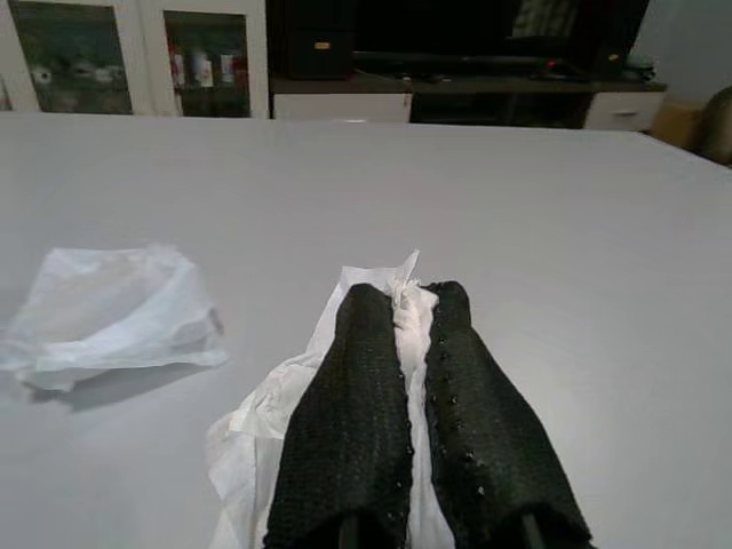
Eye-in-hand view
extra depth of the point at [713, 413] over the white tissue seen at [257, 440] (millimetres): 155
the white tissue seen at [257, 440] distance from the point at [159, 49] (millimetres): 1399
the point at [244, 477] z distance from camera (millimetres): 81
